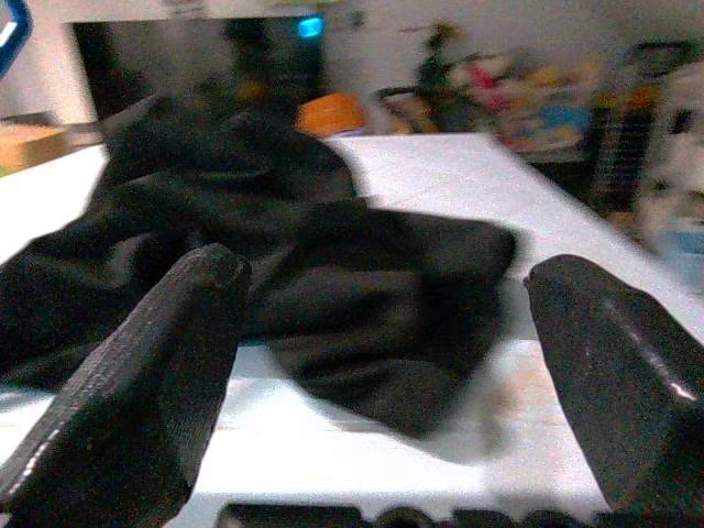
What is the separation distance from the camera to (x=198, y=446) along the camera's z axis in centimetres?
7.3

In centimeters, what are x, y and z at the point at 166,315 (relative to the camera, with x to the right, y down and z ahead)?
(-2.8, 0.9, 6.7)

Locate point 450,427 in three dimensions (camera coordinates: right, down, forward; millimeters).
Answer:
(42, 72, 183)

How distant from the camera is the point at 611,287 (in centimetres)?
7.8

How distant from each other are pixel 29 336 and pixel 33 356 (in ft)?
0.04

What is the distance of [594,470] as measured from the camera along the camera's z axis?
7.6 centimetres

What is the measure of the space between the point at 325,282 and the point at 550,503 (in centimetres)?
11.9

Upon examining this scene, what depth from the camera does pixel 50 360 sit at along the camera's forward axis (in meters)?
0.21

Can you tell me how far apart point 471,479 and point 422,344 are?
55 millimetres

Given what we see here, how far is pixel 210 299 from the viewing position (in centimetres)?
7.6

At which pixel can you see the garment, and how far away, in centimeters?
(330,274), 19.9 centimeters

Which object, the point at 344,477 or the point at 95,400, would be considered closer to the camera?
the point at 95,400

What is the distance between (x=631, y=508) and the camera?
6.5 cm

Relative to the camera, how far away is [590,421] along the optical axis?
7.7 centimetres

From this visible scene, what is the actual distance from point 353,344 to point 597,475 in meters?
0.12

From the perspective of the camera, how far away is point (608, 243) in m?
0.35

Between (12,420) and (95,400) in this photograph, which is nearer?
(95,400)
